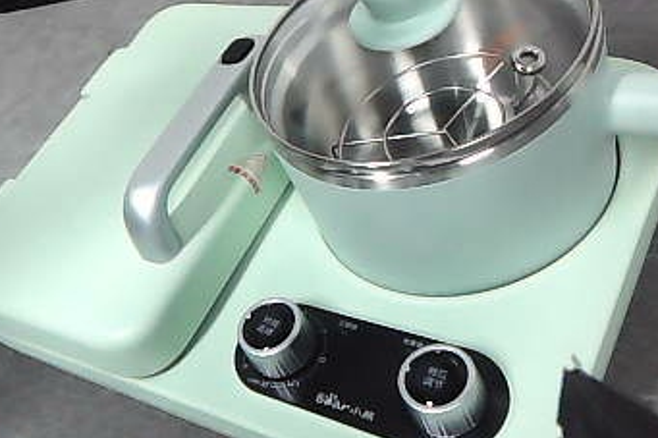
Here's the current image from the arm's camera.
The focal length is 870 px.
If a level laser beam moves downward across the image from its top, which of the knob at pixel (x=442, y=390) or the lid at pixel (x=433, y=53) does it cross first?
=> The lid.
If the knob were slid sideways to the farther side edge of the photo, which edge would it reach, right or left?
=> Left.
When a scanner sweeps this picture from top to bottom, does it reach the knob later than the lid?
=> Yes.
